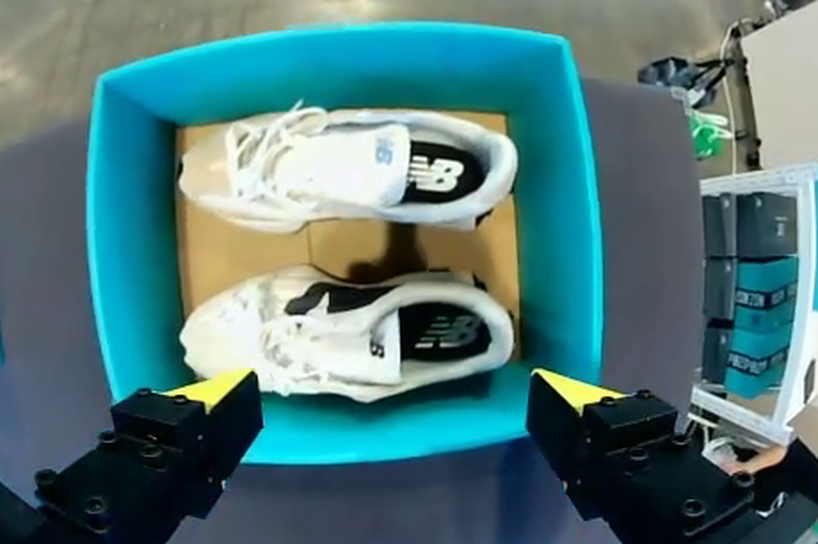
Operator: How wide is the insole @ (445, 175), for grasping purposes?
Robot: 0.056 metres
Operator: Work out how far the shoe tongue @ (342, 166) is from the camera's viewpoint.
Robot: 0.253 metres
